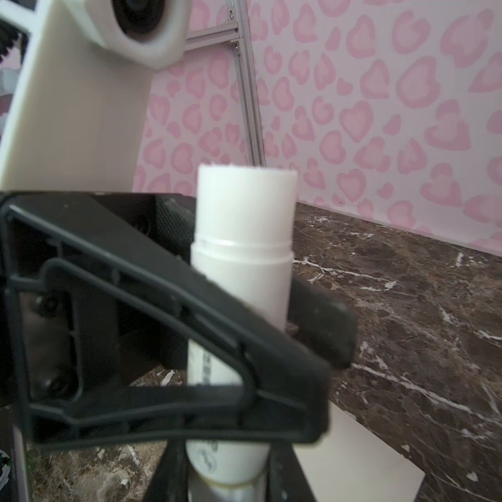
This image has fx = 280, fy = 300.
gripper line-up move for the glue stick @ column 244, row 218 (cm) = 1 right, 7 up
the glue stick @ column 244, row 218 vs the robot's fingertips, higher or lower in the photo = higher
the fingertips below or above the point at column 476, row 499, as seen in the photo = above
